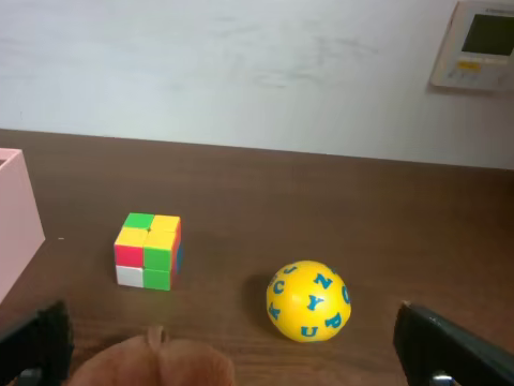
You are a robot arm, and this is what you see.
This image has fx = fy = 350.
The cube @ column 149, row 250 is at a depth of 29.7 cm.
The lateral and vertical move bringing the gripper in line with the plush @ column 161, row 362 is 4.3 cm to the left and 9.6 cm down.
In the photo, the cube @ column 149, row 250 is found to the left of the gripper.
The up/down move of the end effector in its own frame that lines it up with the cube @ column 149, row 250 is 9.7 cm down.
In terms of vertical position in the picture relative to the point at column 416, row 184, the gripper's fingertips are further down.
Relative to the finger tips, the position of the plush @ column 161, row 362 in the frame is lower.
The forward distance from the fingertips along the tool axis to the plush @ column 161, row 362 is 6.4 cm.
